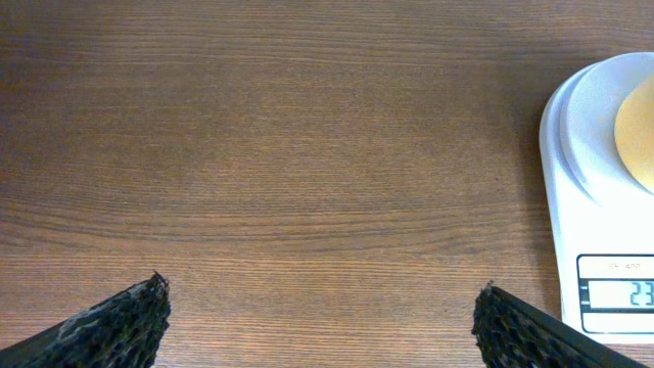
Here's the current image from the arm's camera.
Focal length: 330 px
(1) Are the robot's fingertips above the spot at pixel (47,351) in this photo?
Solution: Yes.
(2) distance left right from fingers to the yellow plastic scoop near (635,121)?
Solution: Just about 20.0cm to the right.
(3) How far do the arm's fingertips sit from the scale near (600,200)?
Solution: I estimate 25.0cm.
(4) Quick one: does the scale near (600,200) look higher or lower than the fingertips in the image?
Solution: The scale near (600,200) is higher in the image.
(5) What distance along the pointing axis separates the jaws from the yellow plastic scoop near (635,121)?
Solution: Around 14.0cm forward.
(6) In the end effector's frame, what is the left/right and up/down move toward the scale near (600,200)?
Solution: You'd move 20.1cm to the right and 4.5cm down.
